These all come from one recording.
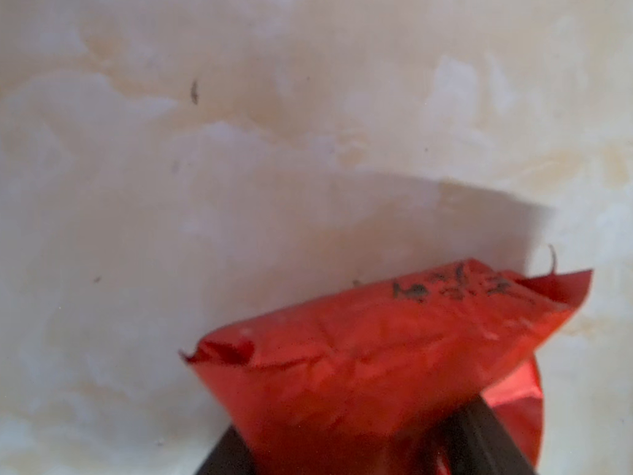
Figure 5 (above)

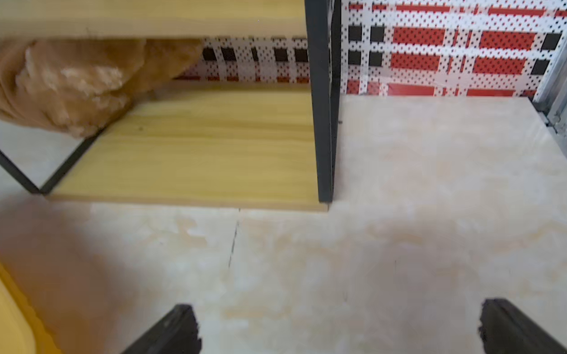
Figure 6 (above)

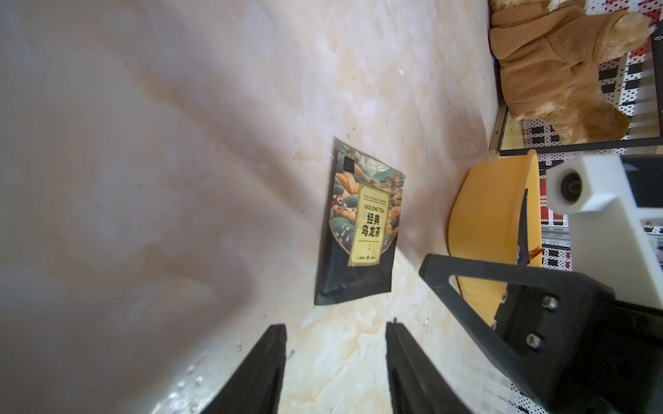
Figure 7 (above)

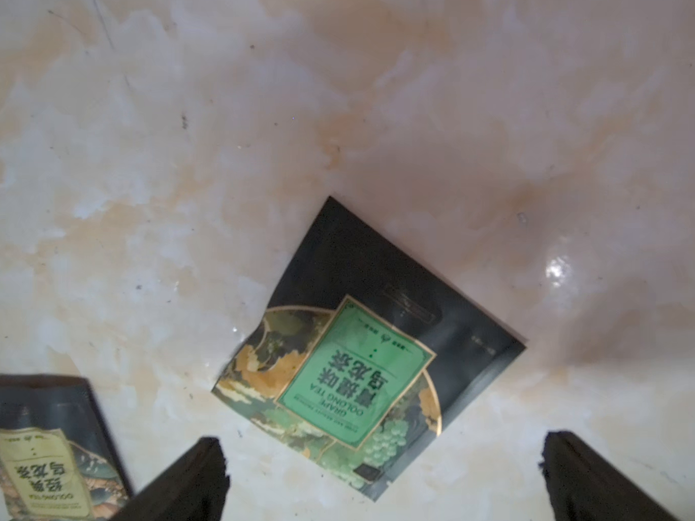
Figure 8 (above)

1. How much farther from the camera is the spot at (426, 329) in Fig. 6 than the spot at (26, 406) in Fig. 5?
4.5 in
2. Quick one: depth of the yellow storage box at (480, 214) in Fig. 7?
9.4 in
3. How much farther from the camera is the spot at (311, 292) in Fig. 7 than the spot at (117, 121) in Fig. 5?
1.4 in
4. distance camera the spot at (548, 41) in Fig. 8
3.5 in
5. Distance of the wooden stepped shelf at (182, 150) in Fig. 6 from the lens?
14.8 in
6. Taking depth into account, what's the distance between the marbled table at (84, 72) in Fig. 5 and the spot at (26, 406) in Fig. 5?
2.8 in
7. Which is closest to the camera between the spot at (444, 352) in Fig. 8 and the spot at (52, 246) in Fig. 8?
The spot at (444, 352) in Fig. 8
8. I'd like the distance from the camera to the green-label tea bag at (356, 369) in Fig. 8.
5.0 in
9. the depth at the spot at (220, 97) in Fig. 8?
4.4 in
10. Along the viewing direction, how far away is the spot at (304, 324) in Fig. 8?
5.0 in
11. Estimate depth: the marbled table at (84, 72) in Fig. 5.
3.8 in
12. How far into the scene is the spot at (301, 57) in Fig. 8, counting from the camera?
4.1 in
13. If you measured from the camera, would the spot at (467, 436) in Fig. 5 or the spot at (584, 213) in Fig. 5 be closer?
The spot at (467, 436) in Fig. 5
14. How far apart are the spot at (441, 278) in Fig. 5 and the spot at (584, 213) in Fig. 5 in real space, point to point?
1.7 in
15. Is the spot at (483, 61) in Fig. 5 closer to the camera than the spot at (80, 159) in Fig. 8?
Yep
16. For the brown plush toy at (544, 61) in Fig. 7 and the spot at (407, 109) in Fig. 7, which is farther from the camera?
The brown plush toy at (544, 61) in Fig. 7
